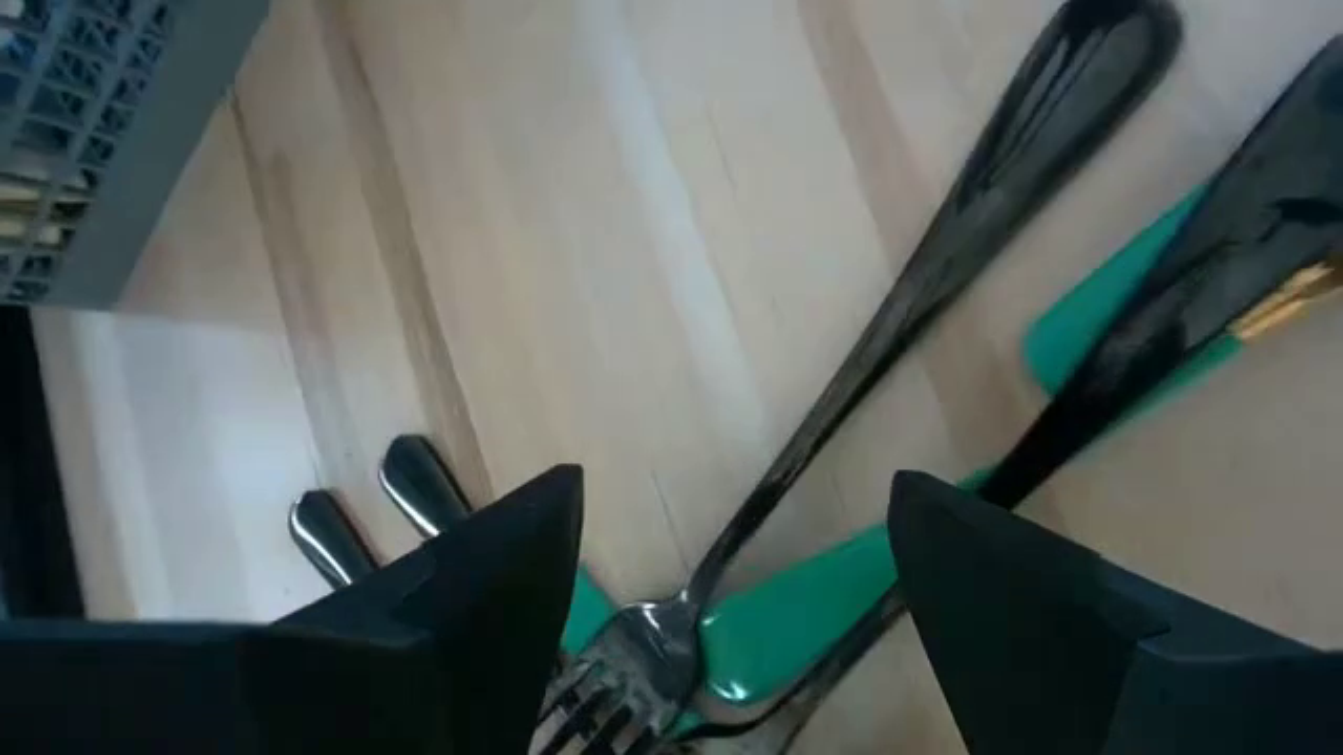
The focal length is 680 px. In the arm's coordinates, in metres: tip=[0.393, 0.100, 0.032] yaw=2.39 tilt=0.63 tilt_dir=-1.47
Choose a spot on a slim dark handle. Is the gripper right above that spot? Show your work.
Slim dark handle: pixel (324, 533)
Spot straight below the gripper: (797, 487)
Offset right in the picture ≈ -0.131 m
Offset up in the picture ≈ -0.018 m
Picture right, in the arm's axes = (cos(yaw), sin(yaw)) = (cos(2.39), sin(2.39)) = (-0.731, 0.683)
Picture up, in the arm's axes = (-sin(yaw), cos(yaw)) = (-0.683, -0.731)
Move = offset right × picture right + offset up × picture up = -0.131 × (-0.731, 0.683) + (-0.018) × (-0.683, -0.731) = (0.108, -0.076) m
New position = tip + move = (0.393, 0.100) + (0.108, -0.076) = (0.501, 0.024) m
Distance to move = √(0.108² + (-0.076)²) = 0.132 m
Lined up (within 0.02 m)? 0.132 ≥ 0.02, so no
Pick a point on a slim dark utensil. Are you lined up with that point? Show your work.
Slim dark utensil: pixel (1102, 53)
Spot straight below the gripper: (797, 487)
Offset right in the picture ≈ 0.054 m
Offset up in the picture ≈ 0.072 m
Picture right, in the arm's axes = (cos(yaw), sin(yaw)) = (cos(2.39), sin(2.39)) = (-0.731, 0.683)
Picture up, in the arm's axes = (-sin(yaw), cos(yaw)) = (-0.683, -0.731)
Move = offset right × picture right + offset up × picture up = 0.054 × (-0.731, 0.683) + 0.072 × (-0.683, -0.731) = (-0.089, -0.016) m
New position = tip + move = (0.393, 0.100) + (-0.089, -0.016) = (0.304, 0.084) m
Distance to move = √((-0.089)² + (-0.016)²) = 0.090 m
Lined up (within 0.02 m)? 0.090 ≥ 0.02, so no
